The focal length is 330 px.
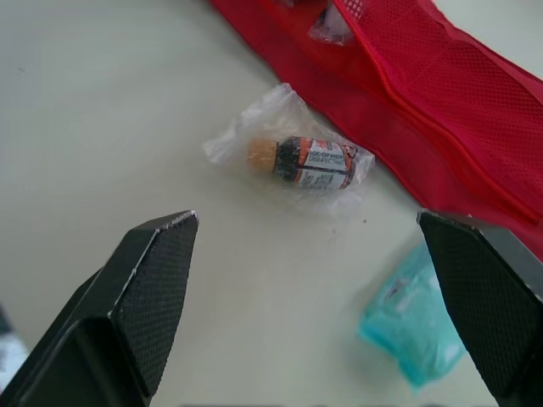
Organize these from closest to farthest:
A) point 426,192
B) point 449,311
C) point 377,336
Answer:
point 449,311
point 377,336
point 426,192

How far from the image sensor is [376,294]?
189mm

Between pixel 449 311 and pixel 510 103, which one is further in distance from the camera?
pixel 510 103

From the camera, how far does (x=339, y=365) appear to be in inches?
6.67

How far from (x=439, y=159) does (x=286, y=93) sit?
0.115m

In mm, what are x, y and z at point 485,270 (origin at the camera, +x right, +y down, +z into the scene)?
(45, 15, 68)

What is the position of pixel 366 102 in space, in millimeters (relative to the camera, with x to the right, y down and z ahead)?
(66, -70, 233)

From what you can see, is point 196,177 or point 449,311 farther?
point 196,177

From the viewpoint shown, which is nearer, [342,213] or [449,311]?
[449,311]

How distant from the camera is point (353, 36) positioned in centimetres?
23.3

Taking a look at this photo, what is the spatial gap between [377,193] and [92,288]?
191mm

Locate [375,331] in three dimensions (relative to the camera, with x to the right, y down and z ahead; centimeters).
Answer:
(5.2, 6.7, 16.6)

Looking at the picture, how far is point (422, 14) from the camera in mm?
280

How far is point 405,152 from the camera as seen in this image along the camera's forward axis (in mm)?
226

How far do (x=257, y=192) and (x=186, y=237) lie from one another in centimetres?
11.1

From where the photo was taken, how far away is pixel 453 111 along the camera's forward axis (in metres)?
0.244

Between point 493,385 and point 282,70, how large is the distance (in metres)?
0.220

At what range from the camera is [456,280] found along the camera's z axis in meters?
0.080

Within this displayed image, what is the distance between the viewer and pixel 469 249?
0.241 feet

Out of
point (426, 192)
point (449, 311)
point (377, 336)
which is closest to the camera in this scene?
point (449, 311)

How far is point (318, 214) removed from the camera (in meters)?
0.205

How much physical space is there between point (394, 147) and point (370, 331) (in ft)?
0.411

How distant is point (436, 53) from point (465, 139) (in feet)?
0.281
